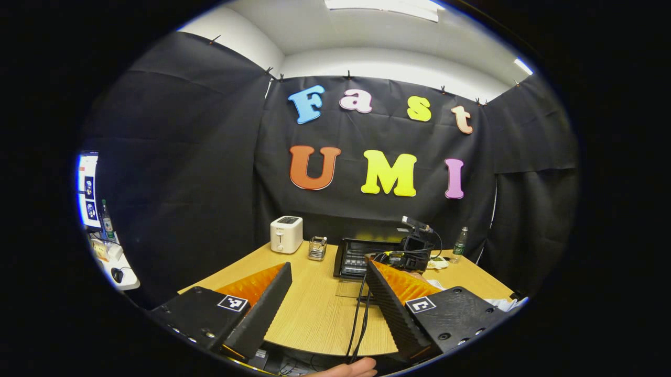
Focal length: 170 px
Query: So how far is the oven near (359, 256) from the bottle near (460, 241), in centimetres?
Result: 50.0 cm
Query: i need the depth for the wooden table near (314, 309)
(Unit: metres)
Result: 0.347 m
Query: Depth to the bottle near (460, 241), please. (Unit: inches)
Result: 22.7 in
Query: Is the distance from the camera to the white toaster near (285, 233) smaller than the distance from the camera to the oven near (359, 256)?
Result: no
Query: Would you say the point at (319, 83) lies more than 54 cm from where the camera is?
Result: yes
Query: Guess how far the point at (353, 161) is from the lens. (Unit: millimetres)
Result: 942 mm
